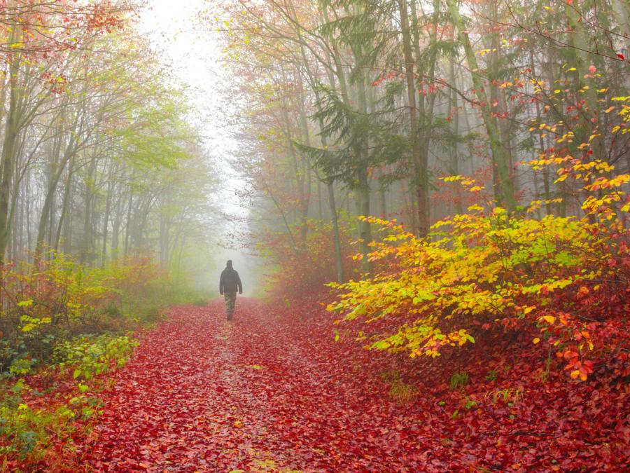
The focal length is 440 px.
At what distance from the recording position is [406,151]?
12.2 m

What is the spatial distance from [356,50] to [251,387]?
963 cm

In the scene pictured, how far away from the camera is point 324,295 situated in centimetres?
1641

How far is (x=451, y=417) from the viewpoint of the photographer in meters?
6.02

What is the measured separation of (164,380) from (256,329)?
20.8 feet

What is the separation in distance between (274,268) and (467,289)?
22.0 metres

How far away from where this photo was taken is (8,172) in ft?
40.4

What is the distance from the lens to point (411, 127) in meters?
12.1

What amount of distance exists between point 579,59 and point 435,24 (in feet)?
11.6

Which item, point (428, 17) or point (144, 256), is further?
point (144, 256)

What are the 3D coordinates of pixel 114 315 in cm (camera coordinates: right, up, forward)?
(-593, -234, 1252)

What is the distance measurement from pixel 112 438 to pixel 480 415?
4.50 meters

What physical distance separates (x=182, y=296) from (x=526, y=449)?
21.0 meters

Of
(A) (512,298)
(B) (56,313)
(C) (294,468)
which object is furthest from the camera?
(B) (56,313)

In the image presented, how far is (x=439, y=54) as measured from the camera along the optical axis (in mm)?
11304

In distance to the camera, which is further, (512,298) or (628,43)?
(628,43)

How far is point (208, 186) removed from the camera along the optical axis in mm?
33610

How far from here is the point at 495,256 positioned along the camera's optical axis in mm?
7566

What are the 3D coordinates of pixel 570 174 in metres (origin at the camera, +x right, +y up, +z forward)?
(3.77, 0.92, 6.86)

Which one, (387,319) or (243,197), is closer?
(387,319)

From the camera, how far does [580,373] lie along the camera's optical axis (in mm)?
4449

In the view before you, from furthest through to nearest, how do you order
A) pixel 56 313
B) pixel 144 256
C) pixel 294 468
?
1. pixel 144 256
2. pixel 56 313
3. pixel 294 468

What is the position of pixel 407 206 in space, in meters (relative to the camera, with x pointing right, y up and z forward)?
(3.85, 1.26, 18.82)
